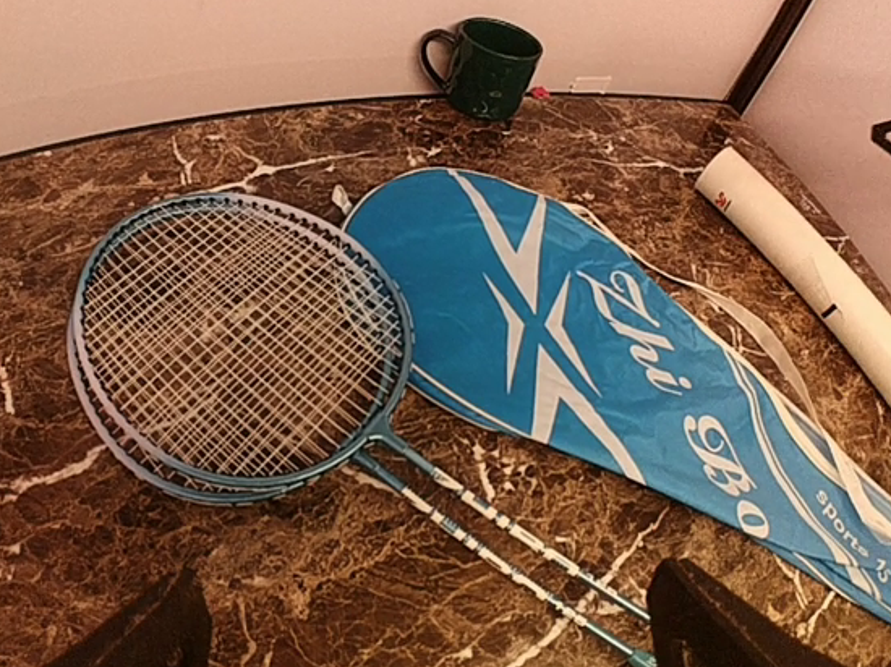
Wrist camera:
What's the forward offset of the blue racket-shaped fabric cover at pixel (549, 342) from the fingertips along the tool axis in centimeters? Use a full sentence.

The blue racket-shaped fabric cover at pixel (549, 342) lies ahead of the gripper tips, along the gripper axis, by 29.0 cm.

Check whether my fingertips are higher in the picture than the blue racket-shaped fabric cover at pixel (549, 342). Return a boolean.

False.

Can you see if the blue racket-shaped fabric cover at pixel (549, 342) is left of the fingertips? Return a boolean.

False

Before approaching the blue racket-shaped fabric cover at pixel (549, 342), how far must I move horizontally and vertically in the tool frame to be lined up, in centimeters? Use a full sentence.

The alignment correction needed for the blue racket-shaped fabric cover at pixel (549, 342) in the tool frame is 9.1 cm to the right and 9.6 cm down.

